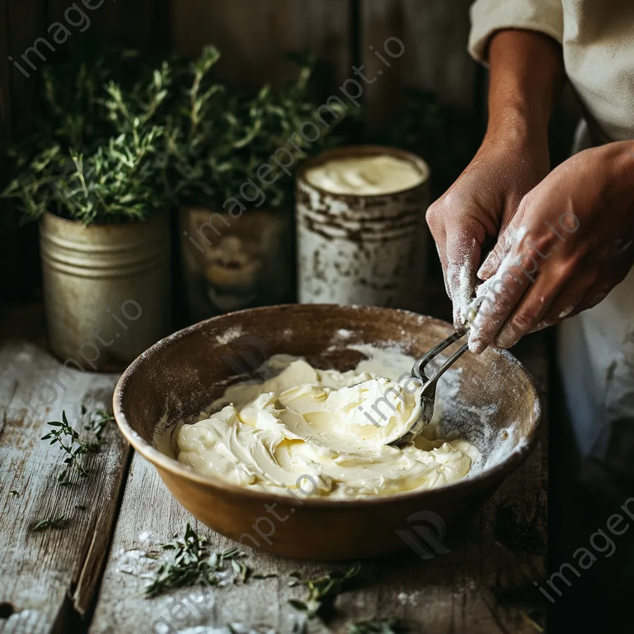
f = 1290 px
which is nearer, the rusty metal tin at pixel (362, 239) or the metal spoon at pixel (429, 386) metal spoon
What depth would a depth sensor at the camera report for the green thyme sprig at pixel (196, 564)? Report lengths in millimetres. No need to be exact. 842
What's the straight distance from the metal spoon at pixel (429, 386) over to the green thyme sprig at pixel (196, 564)? Report lengths in millimetres. No need to be exact. 210
